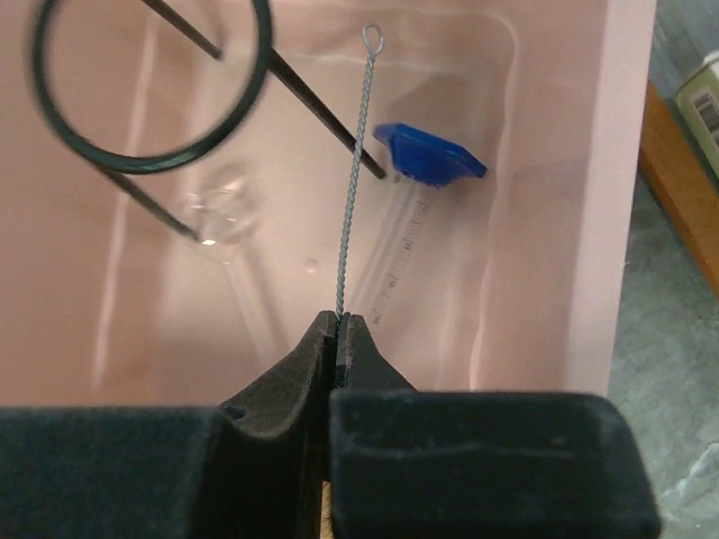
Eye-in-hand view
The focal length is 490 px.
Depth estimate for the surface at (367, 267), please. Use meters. The depth is 0.264 meters.
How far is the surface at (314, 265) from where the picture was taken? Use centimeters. The surface at (314, 265) sits about 26.8 centimeters away.
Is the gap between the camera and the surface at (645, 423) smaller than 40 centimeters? yes
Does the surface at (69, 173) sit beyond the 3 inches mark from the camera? yes
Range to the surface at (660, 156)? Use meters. Looks like 0.231 meters.
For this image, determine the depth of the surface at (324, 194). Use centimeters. 26.9 centimeters.
